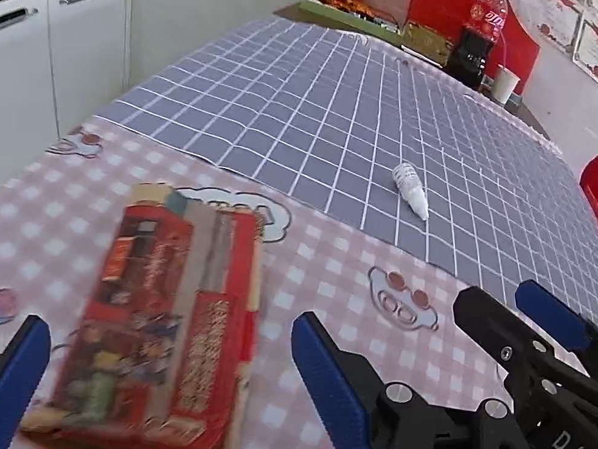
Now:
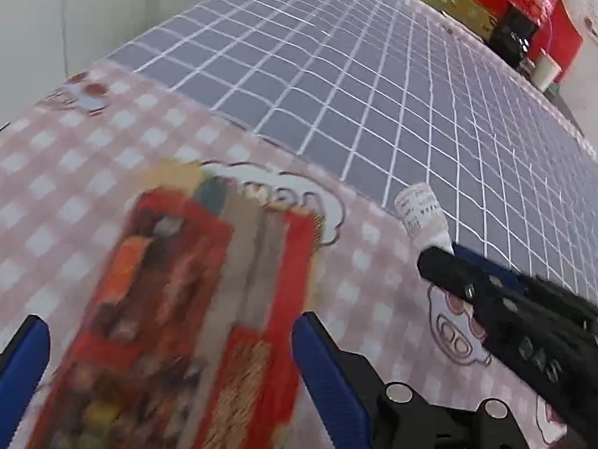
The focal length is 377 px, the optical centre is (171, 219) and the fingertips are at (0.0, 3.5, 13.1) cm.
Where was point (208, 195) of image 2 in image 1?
[174, 202]
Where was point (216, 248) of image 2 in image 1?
[182, 238]
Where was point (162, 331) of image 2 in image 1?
[148, 296]
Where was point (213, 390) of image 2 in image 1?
[188, 335]
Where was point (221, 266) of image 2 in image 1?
[187, 250]
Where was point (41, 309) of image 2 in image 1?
[56, 293]
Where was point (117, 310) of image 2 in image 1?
[115, 285]
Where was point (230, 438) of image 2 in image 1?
[205, 370]
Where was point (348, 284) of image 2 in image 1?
[295, 268]
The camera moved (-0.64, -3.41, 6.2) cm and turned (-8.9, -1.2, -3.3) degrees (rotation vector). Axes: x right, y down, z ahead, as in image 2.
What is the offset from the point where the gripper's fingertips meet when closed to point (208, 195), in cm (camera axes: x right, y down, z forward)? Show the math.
Match in image 1: (174, 202)
Lens distortion: small
Without the rotation = (174, 202) rotated by (8.9, 1.2, 3.3) degrees = (185, 143)
Shift in y = 143 - 195 = -52 px
Pixels from centre = 143 - 219 = -76 px
Depth = (focal length × move down - pixels from centre × move ahead) / shift = (377 × (-3.41) - (-76) × 6.2) / (-52) = (-1285.57 - (-471.2)) / (-52) = -814.37 / (-52) = 15.7 cm
Right of the camera = (x - centre x) × depth / focal length = (208 - 171) × 15.7 / 377 = 1.5 cm
Down from the camera = (y - centre y) × depth / focal length = (195 - 219) × 15.7 / 377 = -1.0 cm
Offset = (right, down, depth) - fingertips = (1.5, -1.0, 15.7) - (0.0, 3.5, 13.1) = (1.5, -4.5, 2.6) cm
Between the fingers? no
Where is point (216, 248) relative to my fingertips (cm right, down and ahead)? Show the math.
Match in image 1: (182, 238)
Lens distortion: small
Without the rotation = (182, 238) rotated by (8.9, 1.2, 3.3) degrees = (191, 180)
Shift in y = 180 - 248 = -68 px
Pixels from centre = 180 - 219 = -39 px
Depth = (focal length × move down - pixels from centre × move ahead) / shift = (377 × (-3.41) - (-39) × 6.2) / (-68) = (-1285.57 - (-241.8)) / (-68) = -1043.77 / (-68) = 15.3 cm
Right of the camera = (x - centre x) × depth / focal length = (216 - 171) × 15.3 / 377 = 1.8 cm
Down from the camera = (y - centre y) × depth / focal length = (248 - 219) × 15.3 / 377 = 1.2 cm
Offset = (right, down, depth) - fingertips = (1.8, 1.2, 15.3) - (0.0, 3.5, 13.1) = (1.8, -2.3, 2.2) cm
Between the fingers? no
